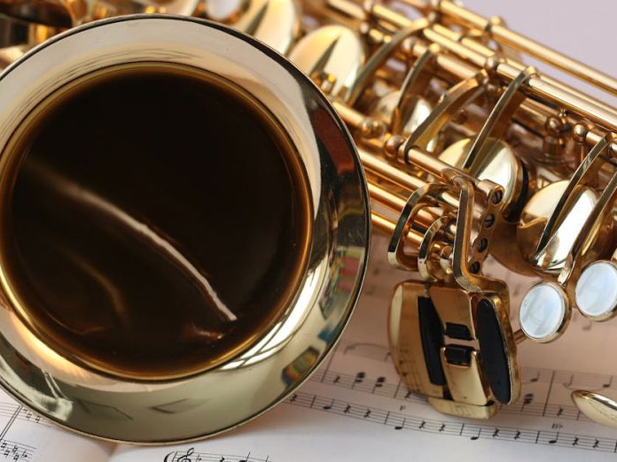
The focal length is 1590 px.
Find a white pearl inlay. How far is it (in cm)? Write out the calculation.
Location: (542, 311)
Edge pixels: (535, 339), (550, 283)
Size in pixels = sqrt((550 - 535)^2 + (339 - 283)^2) = 58 px
Physical size: about 1.8 cm
Distance = focal length * physical size / size in pixels = 1590 * 1.8 / 58 = 49.3 cm
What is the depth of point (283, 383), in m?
0.525
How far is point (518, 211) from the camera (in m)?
0.528
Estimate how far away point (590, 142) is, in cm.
52.5
